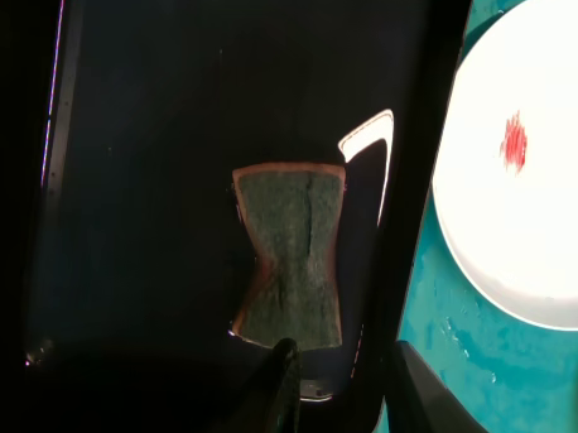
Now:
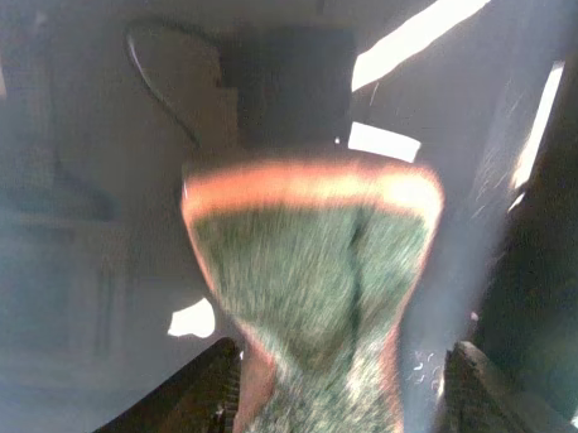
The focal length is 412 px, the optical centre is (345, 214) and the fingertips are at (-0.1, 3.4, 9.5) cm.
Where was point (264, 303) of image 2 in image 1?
[270, 218]
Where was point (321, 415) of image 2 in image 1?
[295, 281]
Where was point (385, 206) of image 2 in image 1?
[320, 172]
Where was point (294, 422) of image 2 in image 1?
[282, 288]
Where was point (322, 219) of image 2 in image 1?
[293, 175]
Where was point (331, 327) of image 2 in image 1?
[298, 227]
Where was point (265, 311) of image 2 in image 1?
[270, 222]
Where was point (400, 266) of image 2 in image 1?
[328, 200]
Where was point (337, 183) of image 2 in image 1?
[300, 166]
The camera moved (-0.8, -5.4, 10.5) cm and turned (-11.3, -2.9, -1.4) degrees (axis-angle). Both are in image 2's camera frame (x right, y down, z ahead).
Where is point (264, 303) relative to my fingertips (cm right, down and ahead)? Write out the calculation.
In image 1: (270, 218)
Lens distortion: small
Without the rotation = (270, 218) rotated by (11.3, 2.9, 1.4) degrees = (291, 134)
Shift in y = 134 - 303 = -169 px
Pixels from centre = 134 - 214 = -80 px
Depth = (focal length * move down - pixels from centre * move ahead) / shift = (412 * (-5.4) - (-80) * 10.5) / (-169) = (-2224.8 - (-840)) / (-169) = -1384.8 / (-169) = 8.2 cm
Right of the camera = (x - centre x) * depth / focal length = (264 - 345) * 8.2 / 412 = -1.6 cm
Down from the camera = (y - centre y) * depth / focal length = (303 - 214) * 8.2 / 412 = 1.8 cm
From the fingertips = (right, down, depth) - fingertips = (-1.6, 1.8, 8.2) - (-0.1, 3.4, 9.5) = (-1.5, -1.6, -1.3) cm
Between the fingers? no
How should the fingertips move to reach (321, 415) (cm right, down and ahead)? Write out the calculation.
In image 1: (295, 281)
Lens distortion: small
Without the rotation = (295, 281) rotated by (11.3, 2.9, 1.4) degrees = (316, 198)
Shift in y = 198 - 415 = -217 px
Pixels from centre = 198 - 214 = -16 px
Depth = (focal length * move down - pixels from centre * move ahead) / shift = (412 * (-5.4) - (-16) * 10.5) / (-217) = (-2224.8 - (-168)) / (-217) = -2056.8 / (-217) = 9.5 cm
Right of the camera = (x - centre x) * depth / focal length = (321 - 345) * 9.5 / 412 = -0.6 cm
Down from the camera = (y - centre y) * depth / focal length = (415 - 214) * 9.5 / 412 = 4.6 cm
From the fingertips = (right, down, depth) - fingertips = (-0.6, 4.6, 9.5) - (-0.1, 3.4, 9.5) = (-0.5, 1.2, 0.0) cm
Between the fingers? maybe
